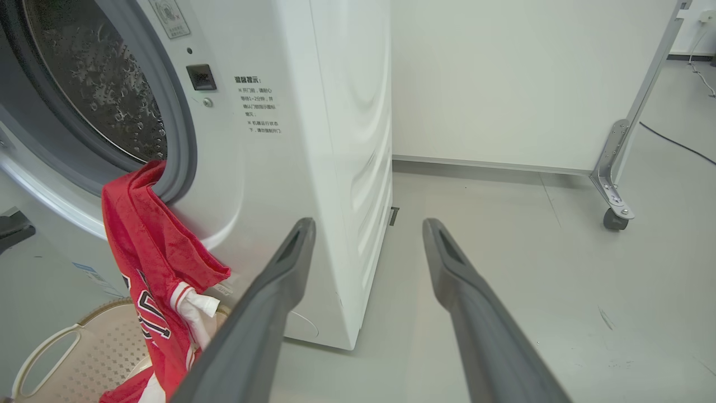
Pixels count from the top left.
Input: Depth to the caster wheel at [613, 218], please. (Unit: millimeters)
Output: 677 mm.
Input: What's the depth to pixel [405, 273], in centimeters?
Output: 65 cm.
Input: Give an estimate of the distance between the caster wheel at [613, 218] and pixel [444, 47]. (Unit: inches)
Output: 24 in.
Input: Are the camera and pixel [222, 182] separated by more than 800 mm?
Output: No.
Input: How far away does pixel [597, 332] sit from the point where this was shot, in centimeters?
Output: 50 cm.
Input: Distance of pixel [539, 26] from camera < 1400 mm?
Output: Yes.
